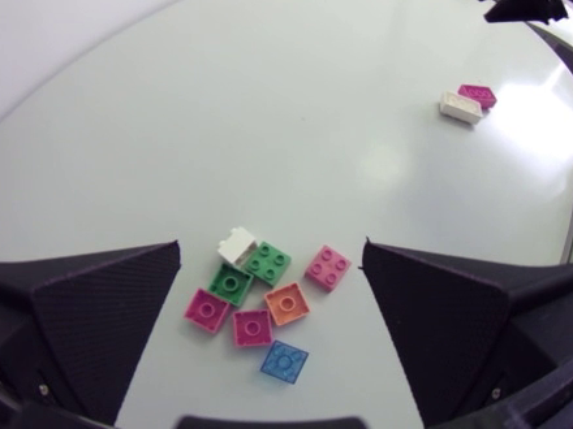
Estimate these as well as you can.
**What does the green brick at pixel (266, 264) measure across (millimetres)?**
33 millimetres

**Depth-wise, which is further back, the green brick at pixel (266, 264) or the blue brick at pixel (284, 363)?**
The green brick

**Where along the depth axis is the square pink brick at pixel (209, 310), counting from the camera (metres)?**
0.244 metres

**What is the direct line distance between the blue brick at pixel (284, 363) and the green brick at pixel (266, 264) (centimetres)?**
9.2 centimetres

